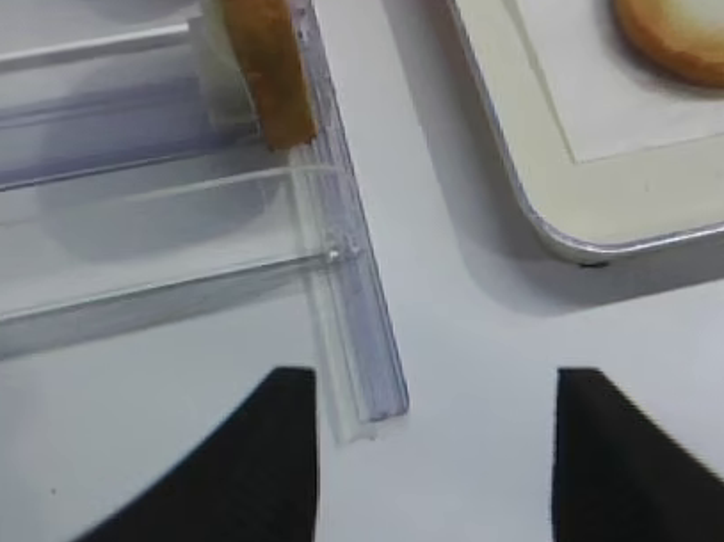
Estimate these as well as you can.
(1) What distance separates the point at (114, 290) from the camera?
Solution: ~31.7 cm
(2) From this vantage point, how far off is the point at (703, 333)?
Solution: ~30.0 cm
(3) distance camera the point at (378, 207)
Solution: ~32.8 cm
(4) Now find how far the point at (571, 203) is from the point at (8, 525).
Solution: ~21.6 cm
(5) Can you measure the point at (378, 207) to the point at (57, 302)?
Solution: ~11.7 cm
